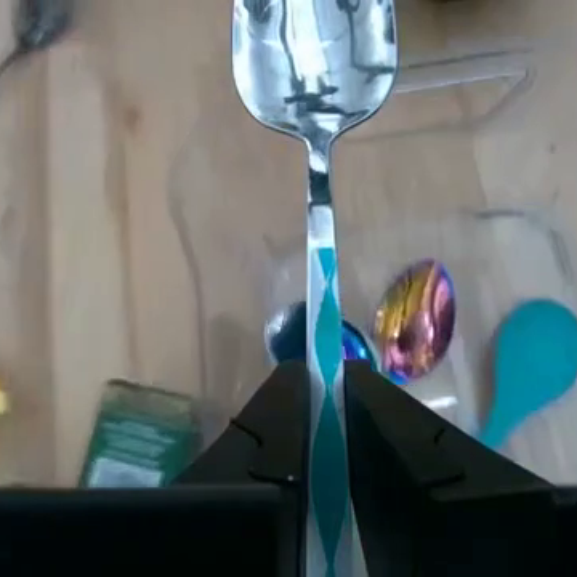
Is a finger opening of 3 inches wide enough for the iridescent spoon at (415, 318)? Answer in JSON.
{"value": true}
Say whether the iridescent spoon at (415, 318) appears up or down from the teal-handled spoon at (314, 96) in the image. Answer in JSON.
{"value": "down"}
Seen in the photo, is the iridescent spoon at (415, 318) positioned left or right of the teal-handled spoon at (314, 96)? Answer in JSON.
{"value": "right"}
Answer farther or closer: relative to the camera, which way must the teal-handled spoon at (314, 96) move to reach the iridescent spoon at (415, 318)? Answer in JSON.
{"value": "farther"}
